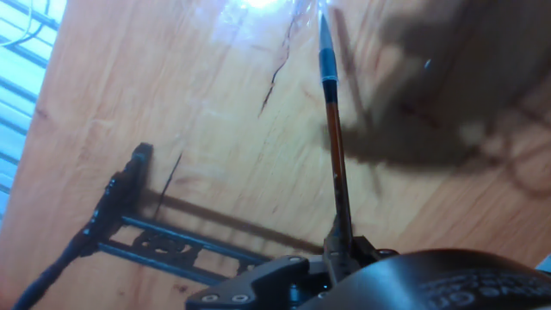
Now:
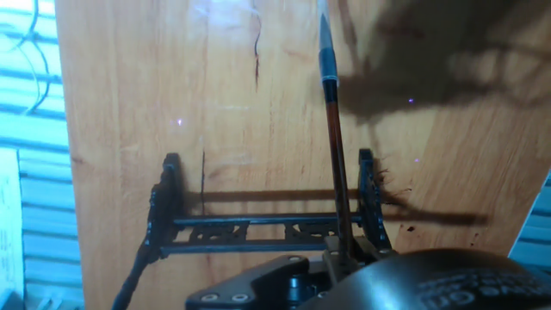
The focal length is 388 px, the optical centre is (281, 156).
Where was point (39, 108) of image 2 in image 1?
[21, 45]
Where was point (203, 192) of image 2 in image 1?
[164, 194]
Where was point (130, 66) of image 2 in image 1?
[138, 42]
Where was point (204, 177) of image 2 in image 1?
[171, 180]
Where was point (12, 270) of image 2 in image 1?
out of view
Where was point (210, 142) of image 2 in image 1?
[191, 148]
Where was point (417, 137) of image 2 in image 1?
[396, 218]
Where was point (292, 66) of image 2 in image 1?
[303, 106]
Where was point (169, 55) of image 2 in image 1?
[183, 47]
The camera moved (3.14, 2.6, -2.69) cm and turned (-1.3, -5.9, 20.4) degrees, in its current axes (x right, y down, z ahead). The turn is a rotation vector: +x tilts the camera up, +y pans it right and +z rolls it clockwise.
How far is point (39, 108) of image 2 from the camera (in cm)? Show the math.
Match in image 1: (21, 45)
Lens distortion: small
Without the rotation = (21, 45) rotated by (1.3, 5.9, -20.4) degrees = (52, 128)
Shift in y = 128 - 108 = 20 px
Pixels from centre = 128 - 156 = -28 px
Depth = (focal length * move down - pixels from centre * move ahead) / shift = (388 * 2.6 - (-28) * (-2.69)) / 20 = (1008.8 - 75.32) / 20 = 933.48 / 20 = 46.7 cm
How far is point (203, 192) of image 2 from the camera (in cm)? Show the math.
Match in image 1: (164, 194)
Lens distortion: small
Without the rotation = (164, 194) rotated by (1.3, 5.9, -20.4) degrees = (224, 215)
Shift in y = 215 - 192 = 23 px
Pixels from centre = 215 - 156 = 59 px
Depth = (focal length * move down - pixels from centre * move ahead) / shift = (388 * 2.6 - 59 * (-2.69)) / 23 = (1008.8 - (-158.71)) / 23 = 1167.51 / 23 = 50.8 cm
